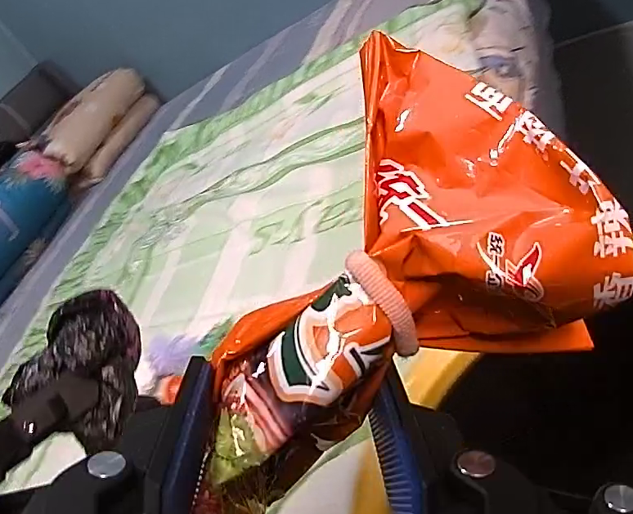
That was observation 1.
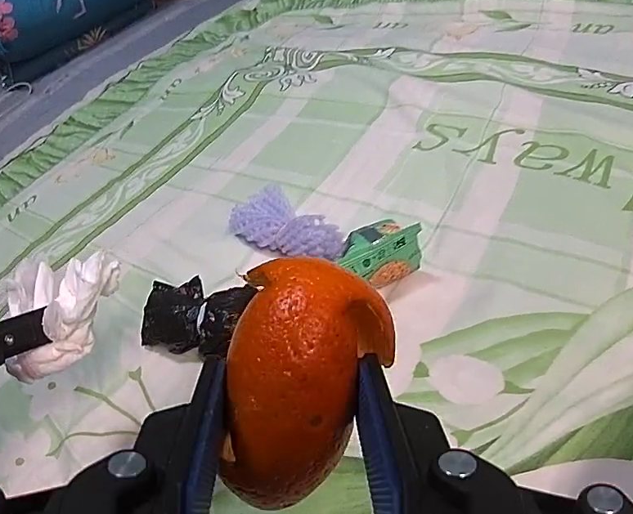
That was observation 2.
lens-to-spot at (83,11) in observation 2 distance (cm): 133.7
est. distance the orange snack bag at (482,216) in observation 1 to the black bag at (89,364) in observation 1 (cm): 18.2
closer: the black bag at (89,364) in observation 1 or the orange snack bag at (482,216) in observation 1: orange snack bag
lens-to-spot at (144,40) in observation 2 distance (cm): 131.1
